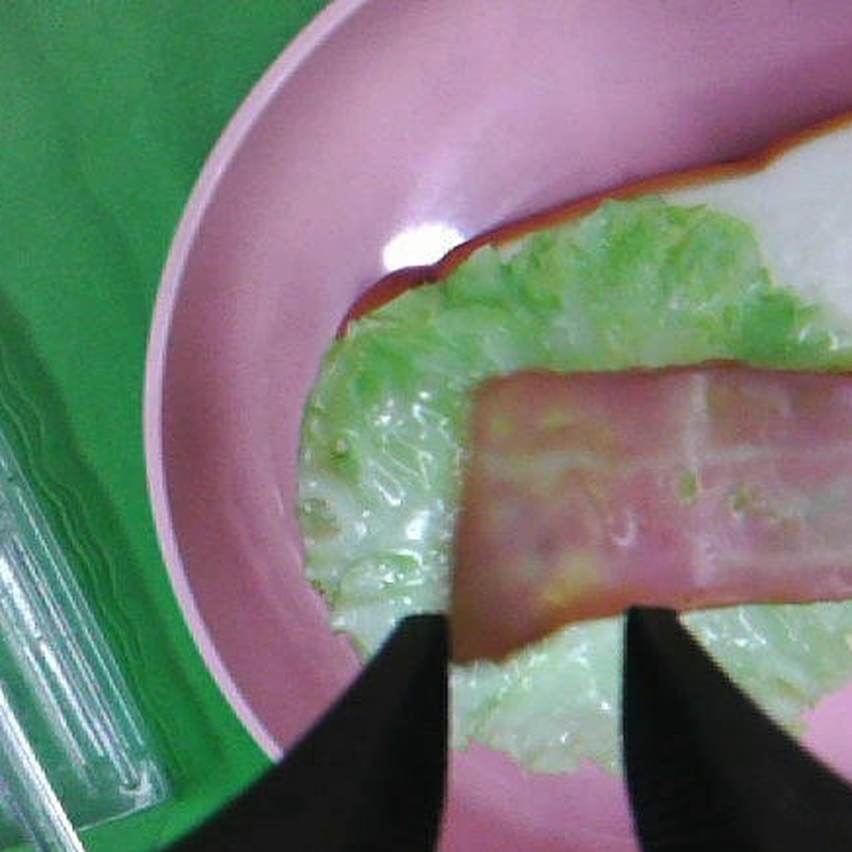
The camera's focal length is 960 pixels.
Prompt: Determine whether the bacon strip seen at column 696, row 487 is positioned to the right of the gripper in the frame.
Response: Yes.

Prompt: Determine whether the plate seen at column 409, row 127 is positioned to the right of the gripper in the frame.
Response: No.

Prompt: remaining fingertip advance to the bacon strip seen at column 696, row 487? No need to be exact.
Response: Approx. 5 centimetres.

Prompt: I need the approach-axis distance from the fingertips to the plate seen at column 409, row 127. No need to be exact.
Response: Approx. 9 centimetres.

